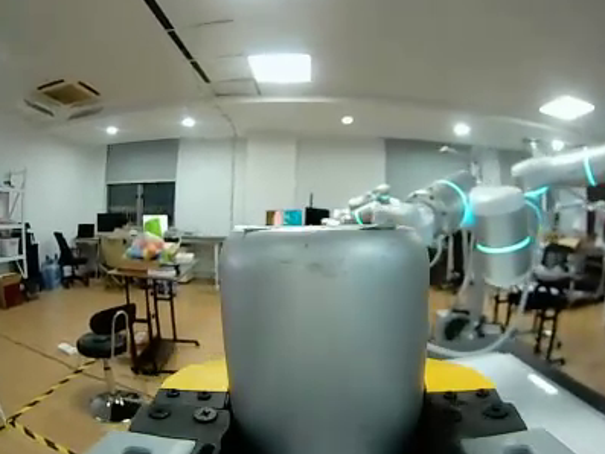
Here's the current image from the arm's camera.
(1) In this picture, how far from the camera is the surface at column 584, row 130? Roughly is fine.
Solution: 357 cm.
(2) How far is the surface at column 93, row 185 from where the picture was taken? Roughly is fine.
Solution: 487 cm.
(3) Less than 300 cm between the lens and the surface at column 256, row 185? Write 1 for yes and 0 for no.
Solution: 0
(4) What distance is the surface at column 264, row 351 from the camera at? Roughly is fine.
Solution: 7 cm.
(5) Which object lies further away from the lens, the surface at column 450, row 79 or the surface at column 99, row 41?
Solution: The surface at column 450, row 79.
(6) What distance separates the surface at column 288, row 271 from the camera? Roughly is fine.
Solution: 7 cm.
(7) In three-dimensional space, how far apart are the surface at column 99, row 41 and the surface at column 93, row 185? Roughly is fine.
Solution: 351 cm.
